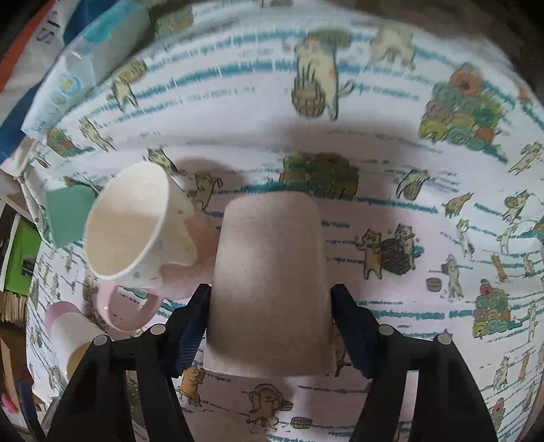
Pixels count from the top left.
Can you measure pixel x=178, y=364 to the beige cup at pixel x=270, y=275?
=> about 6.1 cm
What's the distance to pixel x=178, y=364 from the camera position?
=> about 6.1 cm
Report the point-to-point distance between pixel x=220, y=331 and pixel x=179, y=385.
=> about 11.5 cm
Which one's nearer, pixel x=179, y=385 or the beige cup at pixel x=270, y=275?
=> the beige cup at pixel x=270, y=275
Roughly how far is pixel x=355, y=83 from pixel x=355, y=188 in the actual scene?
=> about 11.5 cm
What's the straight distance from pixel x=349, y=219 over to pixel x=410, y=143?
=> about 8.8 cm
